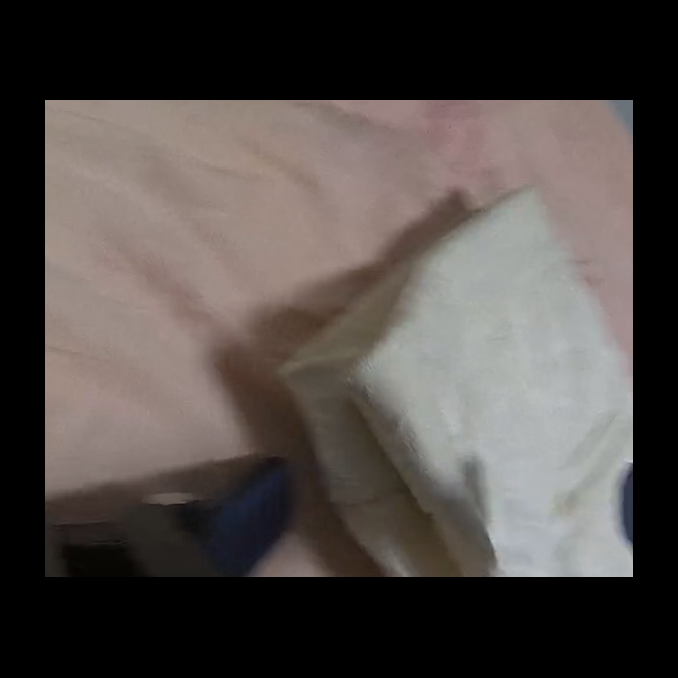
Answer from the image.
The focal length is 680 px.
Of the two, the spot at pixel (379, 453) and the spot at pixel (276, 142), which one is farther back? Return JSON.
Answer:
{"answer": "spot at pixel (276, 142)"}
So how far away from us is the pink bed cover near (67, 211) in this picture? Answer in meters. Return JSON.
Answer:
{"answer_m": 0.154}
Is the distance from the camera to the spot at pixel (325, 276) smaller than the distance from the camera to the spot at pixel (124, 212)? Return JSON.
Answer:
{"answer": false}
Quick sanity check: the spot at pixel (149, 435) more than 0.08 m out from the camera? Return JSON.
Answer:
{"answer": true}
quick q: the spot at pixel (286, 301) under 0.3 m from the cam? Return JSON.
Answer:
{"answer": true}
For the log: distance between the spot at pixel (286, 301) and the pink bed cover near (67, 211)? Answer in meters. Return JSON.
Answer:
{"answer_m": 0.071}
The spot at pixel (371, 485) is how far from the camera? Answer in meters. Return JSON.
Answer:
{"answer_m": 0.153}
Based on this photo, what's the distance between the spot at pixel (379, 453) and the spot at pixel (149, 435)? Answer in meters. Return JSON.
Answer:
{"answer_m": 0.052}
